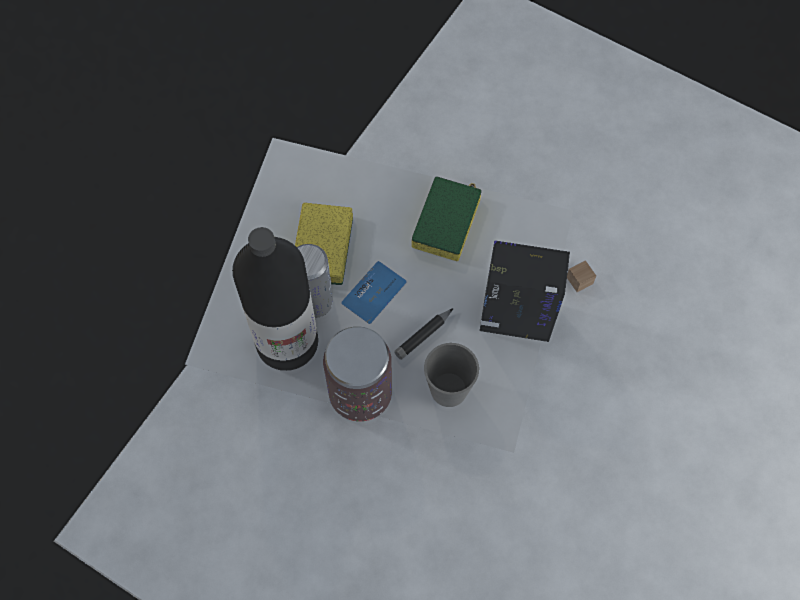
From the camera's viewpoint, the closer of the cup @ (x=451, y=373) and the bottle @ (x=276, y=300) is the bottle.
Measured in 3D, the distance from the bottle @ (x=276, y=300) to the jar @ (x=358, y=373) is 0.14 m.
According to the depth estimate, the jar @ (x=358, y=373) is 1.35 m from the camera.
